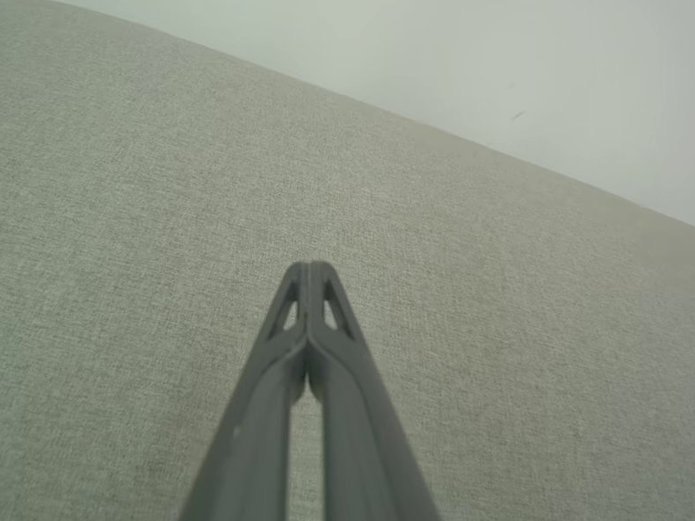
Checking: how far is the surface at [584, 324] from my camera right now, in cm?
29.0 cm
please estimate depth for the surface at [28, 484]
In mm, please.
134 mm
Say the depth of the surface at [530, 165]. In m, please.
0.468 m
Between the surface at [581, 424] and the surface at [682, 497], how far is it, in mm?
67 mm
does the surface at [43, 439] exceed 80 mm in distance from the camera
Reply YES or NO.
YES
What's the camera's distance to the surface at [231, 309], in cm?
19.7 cm
